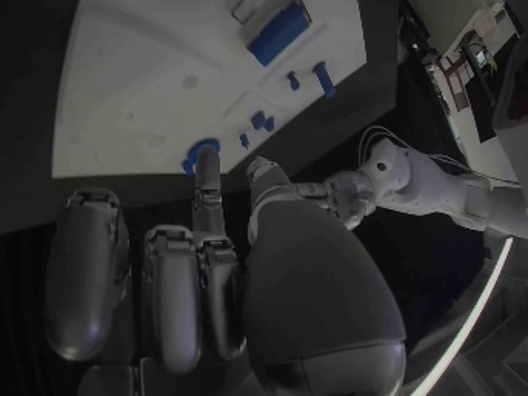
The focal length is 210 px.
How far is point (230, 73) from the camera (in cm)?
24.6
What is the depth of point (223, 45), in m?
0.203
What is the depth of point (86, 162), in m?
0.239
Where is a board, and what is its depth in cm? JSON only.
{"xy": [159, 59], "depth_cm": 17.9}
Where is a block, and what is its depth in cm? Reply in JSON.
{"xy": [279, 31], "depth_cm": 17.4}
